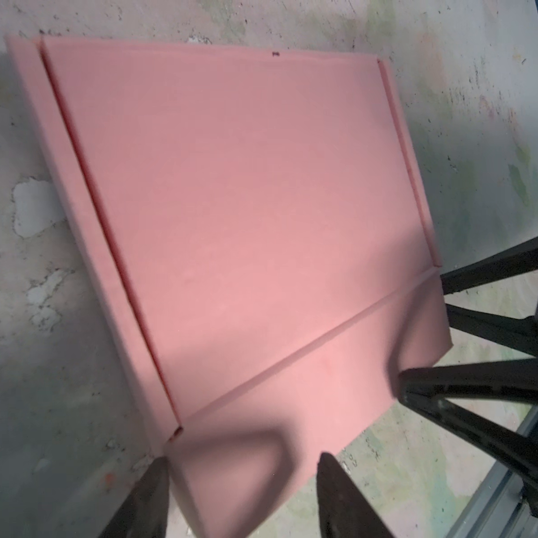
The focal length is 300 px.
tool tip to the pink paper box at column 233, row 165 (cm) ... 9
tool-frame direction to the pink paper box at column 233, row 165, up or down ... up
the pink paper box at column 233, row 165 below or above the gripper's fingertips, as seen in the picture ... above
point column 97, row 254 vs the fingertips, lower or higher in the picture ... higher
